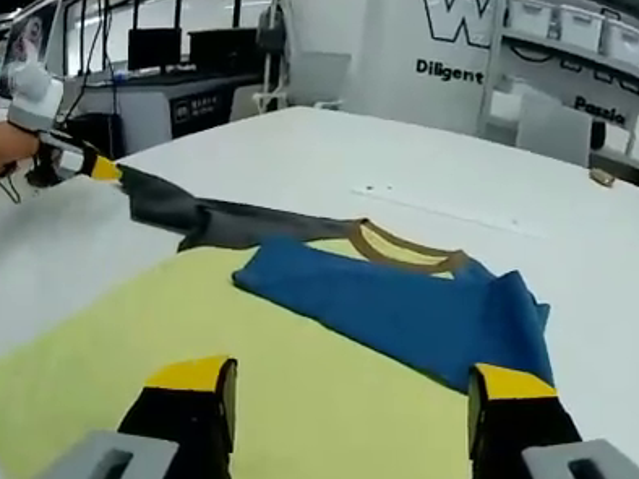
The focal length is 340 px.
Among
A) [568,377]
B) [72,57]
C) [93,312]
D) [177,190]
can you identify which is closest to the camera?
[568,377]

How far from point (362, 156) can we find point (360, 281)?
41.1 centimetres

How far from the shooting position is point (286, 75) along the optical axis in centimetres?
238.6

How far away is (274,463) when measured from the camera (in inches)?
6.52

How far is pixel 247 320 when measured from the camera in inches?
10.51

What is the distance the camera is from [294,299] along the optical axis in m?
0.287

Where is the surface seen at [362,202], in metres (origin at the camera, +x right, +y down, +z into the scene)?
(0.061, -0.052, 0.479)

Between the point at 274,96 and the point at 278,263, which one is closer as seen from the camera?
the point at 278,263

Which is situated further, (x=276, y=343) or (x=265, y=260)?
(x=265, y=260)

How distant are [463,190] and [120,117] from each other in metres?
2.408

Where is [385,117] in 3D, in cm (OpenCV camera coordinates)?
(52.4, -97.5, 259.6)

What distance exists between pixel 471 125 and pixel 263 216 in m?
2.430

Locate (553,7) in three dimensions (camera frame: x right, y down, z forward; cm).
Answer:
(135.7, -133.3, 129.8)

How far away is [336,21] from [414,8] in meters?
0.622

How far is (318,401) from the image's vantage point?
0.206 meters

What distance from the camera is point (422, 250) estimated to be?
0.370 meters

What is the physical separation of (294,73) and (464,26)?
1.342 metres

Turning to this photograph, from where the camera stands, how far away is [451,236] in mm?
407

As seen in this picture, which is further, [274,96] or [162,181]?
[274,96]

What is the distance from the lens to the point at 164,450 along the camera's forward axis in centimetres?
6.0

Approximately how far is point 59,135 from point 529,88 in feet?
7.502

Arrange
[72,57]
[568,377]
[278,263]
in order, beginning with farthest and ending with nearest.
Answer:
[72,57]
[278,263]
[568,377]

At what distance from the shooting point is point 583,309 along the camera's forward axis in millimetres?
279
